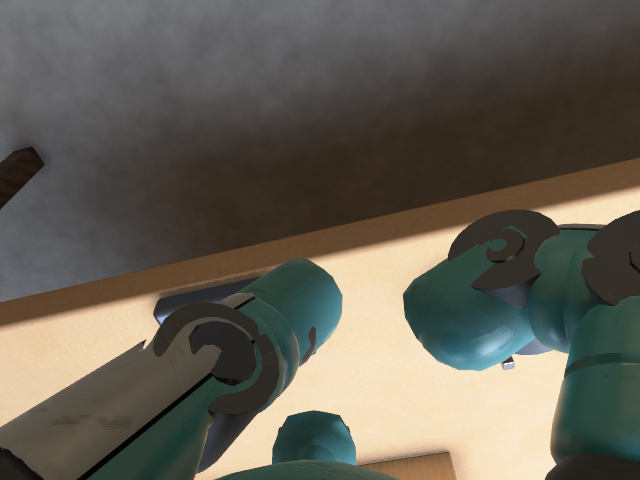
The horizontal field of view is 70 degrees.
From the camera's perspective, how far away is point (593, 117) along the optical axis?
123.2cm

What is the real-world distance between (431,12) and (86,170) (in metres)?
1.00

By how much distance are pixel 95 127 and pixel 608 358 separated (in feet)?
4.46

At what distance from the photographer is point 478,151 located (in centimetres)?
128.5

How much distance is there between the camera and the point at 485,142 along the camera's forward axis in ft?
4.16

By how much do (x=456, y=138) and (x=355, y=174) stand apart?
29.2cm

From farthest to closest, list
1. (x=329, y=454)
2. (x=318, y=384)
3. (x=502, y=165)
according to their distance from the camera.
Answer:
(x=502, y=165) → (x=318, y=384) → (x=329, y=454)

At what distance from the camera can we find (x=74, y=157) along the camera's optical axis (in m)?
1.27

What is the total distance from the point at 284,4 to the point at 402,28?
0.28m

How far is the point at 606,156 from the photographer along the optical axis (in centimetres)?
130.2

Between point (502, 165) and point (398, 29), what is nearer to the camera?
point (398, 29)

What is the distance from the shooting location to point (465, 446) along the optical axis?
0.74m

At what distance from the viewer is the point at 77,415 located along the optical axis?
0.197ft

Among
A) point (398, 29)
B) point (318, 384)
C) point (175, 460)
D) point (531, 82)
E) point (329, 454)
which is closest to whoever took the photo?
point (175, 460)

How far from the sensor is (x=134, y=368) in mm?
70

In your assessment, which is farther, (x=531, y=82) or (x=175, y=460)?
(x=531, y=82)

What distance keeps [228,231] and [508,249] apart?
138.3 cm

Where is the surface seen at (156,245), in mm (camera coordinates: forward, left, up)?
(1457, 517, -17)

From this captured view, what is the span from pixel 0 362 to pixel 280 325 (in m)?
0.66

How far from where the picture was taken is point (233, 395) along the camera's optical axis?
0.07m

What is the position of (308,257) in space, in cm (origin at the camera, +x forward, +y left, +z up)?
(50.9, 1.3, -1.9)

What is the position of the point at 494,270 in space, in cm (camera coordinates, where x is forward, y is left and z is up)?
(8.4, -3.2, -0.6)

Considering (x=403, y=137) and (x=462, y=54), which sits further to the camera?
(x=403, y=137)
